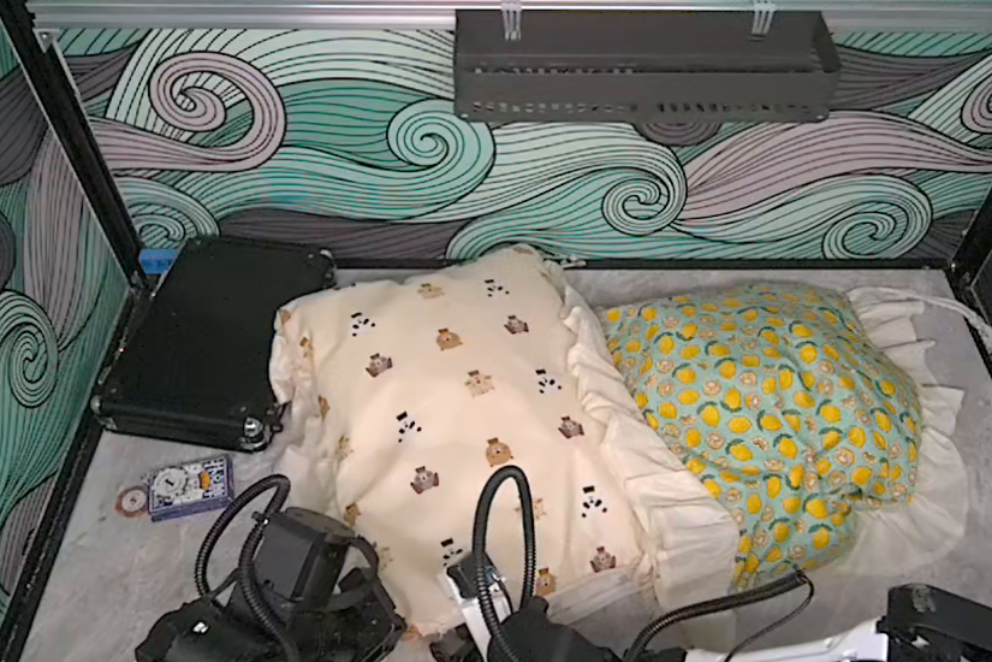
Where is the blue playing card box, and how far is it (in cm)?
(192, 485), 98.9 cm
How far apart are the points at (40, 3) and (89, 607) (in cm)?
66.0
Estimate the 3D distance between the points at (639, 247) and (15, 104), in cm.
80.0
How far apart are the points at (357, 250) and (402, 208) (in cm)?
9.4
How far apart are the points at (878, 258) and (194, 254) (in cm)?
96.7
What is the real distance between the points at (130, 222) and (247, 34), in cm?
35.4
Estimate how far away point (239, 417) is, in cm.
99.2
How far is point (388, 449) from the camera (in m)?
0.921
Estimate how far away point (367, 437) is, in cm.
93.1
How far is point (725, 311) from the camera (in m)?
1.039
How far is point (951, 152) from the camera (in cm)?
115.2
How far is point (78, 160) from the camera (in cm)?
111.4
